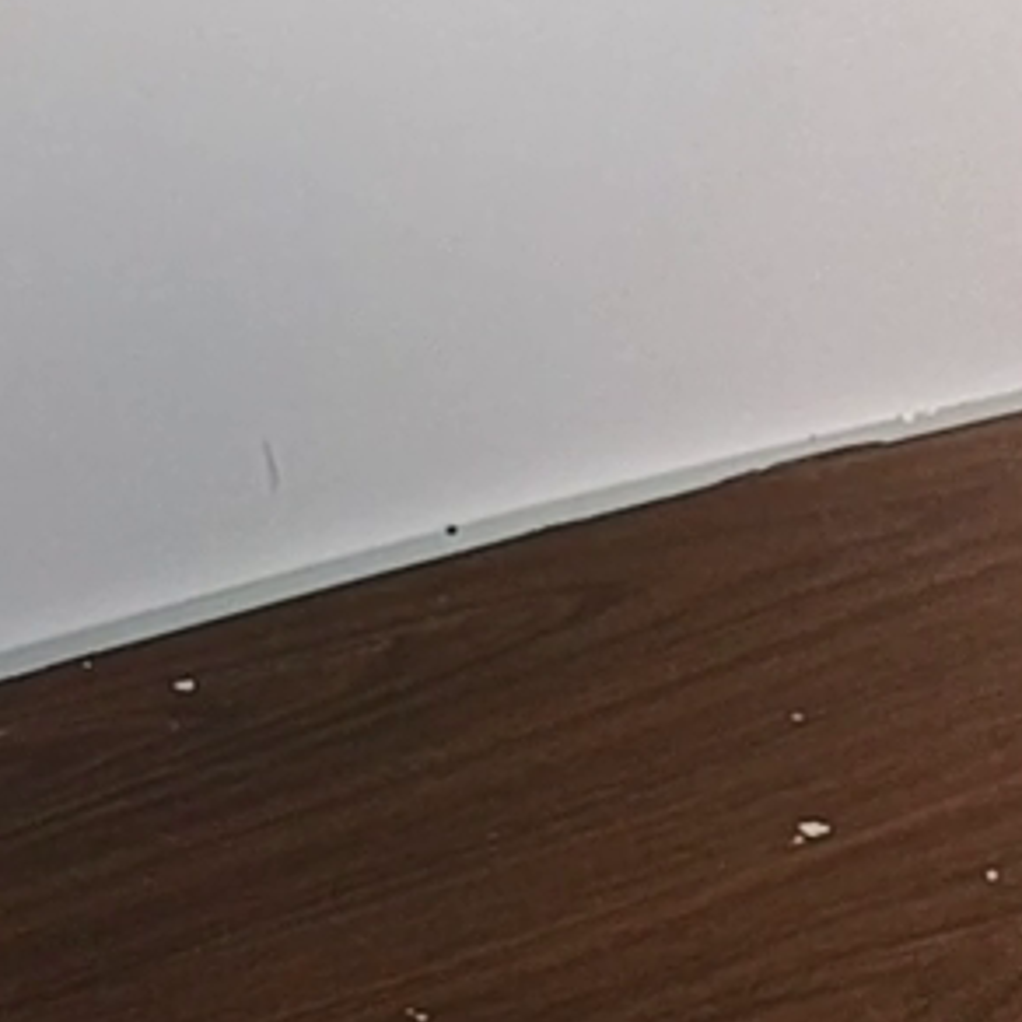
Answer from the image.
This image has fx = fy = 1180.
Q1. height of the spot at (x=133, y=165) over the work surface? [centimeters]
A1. 16

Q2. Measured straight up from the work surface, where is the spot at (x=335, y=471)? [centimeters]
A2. 3

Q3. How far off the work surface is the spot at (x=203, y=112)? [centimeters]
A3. 18

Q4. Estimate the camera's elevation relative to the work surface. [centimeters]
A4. 26

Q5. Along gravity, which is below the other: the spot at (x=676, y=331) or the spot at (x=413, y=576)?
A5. spot at (x=413, y=576)

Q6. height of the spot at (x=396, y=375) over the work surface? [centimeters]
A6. 6

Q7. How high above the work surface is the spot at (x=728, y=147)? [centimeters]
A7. 13

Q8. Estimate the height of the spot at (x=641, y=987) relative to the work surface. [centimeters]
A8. 0

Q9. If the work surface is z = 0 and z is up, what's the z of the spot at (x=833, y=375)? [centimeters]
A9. 2

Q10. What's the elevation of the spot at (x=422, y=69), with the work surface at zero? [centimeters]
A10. 18

